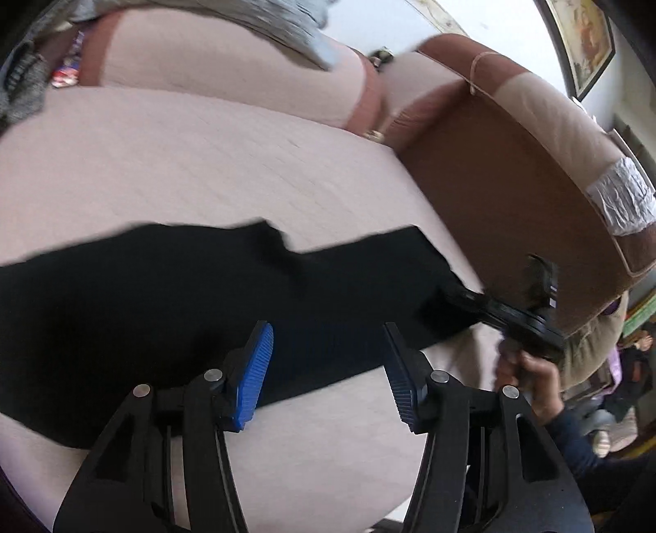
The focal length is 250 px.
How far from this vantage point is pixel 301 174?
0.365m

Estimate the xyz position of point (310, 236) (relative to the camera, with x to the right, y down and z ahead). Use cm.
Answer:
(-1.7, -3.7, 29.9)

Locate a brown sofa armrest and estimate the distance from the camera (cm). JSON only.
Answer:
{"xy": [512, 197], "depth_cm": 46.8}

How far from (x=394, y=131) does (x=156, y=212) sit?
701mm

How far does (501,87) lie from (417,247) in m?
0.561

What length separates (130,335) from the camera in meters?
0.134

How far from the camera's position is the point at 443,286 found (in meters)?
0.349

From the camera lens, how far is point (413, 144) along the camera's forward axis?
28.02 inches

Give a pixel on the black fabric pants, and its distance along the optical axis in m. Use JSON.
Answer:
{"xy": [185, 294], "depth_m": 0.174}

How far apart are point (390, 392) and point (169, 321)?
212 millimetres

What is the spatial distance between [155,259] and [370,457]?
0.253m

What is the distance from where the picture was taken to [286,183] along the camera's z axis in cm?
33.7

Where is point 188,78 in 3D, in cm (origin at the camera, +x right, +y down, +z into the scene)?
(-28.6, -39.7, 36.0)

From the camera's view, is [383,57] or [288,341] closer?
[288,341]

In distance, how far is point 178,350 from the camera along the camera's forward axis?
0.486ft

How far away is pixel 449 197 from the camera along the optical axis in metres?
0.611

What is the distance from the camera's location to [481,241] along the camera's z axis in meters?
0.533

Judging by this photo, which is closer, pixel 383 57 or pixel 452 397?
pixel 452 397

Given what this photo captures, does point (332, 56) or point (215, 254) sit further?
point (332, 56)
